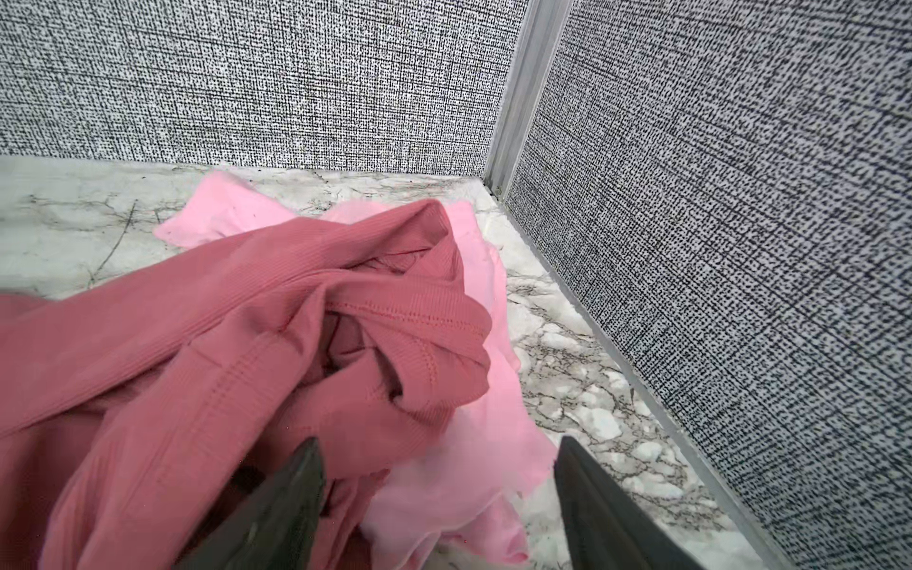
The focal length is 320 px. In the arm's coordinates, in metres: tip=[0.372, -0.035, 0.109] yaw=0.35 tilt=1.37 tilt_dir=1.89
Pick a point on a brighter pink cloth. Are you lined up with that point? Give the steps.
Brighter pink cloth: at (441, 497)
Going straight down, the gripper lands at: (416, 521)
Error right in the picture: about 0.010 m
Error up in the picture: about 0.008 m
Picture right, in the arm's axes = (cos(yaw), sin(yaw)) = (cos(0.35), sin(0.35)) = (0.939, 0.343)
Picture up, in the arm's axes = (-sin(yaw), cos(yaw)) = (-0.343, 0.939)
Move = error right * picture right + error up * picture up = 0.010 * (0.939, 0.343) + 0.008 * (-0.343, 0.939) = (0.007, 0.011) m
Target = tip + move = (0.372, -0.035) + (0.007, 0.011) = (0.379, -0.024) m
Length of the move = sqrt(0.007^2 + 0.011^2) = 0.013 m
Lined up (within 0.02 m)? 0.013 < 0.02, so yes
